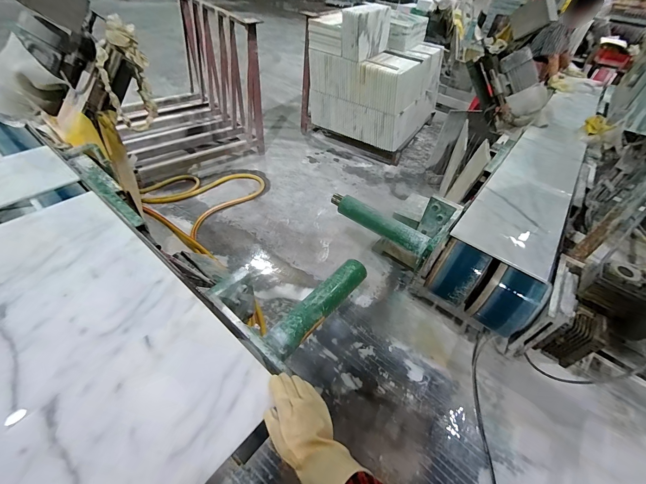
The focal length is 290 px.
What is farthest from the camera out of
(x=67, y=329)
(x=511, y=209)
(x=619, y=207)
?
(x=511, y=209)

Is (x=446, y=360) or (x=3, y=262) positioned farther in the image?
(x=446, y=360)

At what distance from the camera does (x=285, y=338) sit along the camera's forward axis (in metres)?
0.765

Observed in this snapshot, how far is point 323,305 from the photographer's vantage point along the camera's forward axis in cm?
85.5

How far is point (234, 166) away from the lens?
7.864ft

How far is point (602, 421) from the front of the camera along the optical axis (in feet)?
4.320

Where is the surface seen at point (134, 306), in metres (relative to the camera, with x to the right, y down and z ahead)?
(-0.442, 0.150, 0.681)

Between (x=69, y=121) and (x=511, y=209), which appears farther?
(x=69, y=121)

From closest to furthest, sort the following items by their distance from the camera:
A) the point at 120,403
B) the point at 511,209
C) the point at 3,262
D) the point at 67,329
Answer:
1. the point at 120,403
2. the point at 67,329
3. the point at 3,262
4. the point at 511,209

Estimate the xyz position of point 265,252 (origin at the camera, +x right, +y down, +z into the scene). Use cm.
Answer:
(-36.2, 6.9, 183.7)

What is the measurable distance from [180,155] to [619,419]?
3.062 m

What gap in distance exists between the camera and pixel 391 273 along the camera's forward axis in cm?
180.5

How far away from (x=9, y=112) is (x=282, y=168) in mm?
1622

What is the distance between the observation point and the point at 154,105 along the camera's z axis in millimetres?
1414

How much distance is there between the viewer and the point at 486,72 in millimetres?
1786

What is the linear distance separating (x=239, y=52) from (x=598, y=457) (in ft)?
10.202

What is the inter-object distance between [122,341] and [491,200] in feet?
4.126

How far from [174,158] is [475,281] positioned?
2279 mm

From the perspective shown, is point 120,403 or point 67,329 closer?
point 120,403

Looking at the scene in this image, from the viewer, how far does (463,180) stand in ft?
5.901

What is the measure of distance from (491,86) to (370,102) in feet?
2.908

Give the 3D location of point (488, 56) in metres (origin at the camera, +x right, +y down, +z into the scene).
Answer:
(1.001, -1.121, 1.753)

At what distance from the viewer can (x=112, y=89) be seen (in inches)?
47.60
